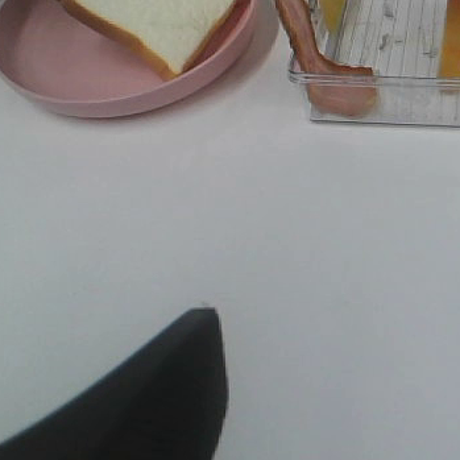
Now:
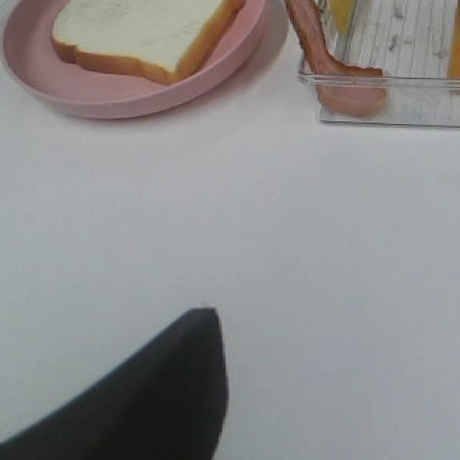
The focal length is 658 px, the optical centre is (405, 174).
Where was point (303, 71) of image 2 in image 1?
[293, 70]
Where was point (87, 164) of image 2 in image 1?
[76, 163]
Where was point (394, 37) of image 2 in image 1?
[385, 36]
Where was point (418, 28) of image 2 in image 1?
[408, 27]
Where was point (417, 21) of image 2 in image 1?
[407, 20]
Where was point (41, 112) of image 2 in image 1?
[30, 111]
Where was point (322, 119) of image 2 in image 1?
[312, 118]
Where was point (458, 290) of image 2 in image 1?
[448, 289]
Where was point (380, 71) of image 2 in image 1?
[370, 70]
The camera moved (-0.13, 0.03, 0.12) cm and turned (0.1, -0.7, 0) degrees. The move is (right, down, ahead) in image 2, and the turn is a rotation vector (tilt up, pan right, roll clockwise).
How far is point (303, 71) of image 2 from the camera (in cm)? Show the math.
In image 1: (293, 70)
Lens distortion: small
Without the rotation = (293, 70) rotated by (-0.1, 0.7, 0) degrees = (301, 71)
Parallax in x = 301 - 303 = -2 px, too small to triangulate
Depth by eye ~ 44.9 cm
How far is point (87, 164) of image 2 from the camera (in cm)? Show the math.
In image 1: (76, 163)
Lens distortion: small
Without the rotation = (76, 163) rotated by (-0.1, 0.7, 0) degrees = (86, 164)
Parallax in x = 86 - 87 = -1 px, too small to triangulate
Depth by eye ~ 46.2 cm
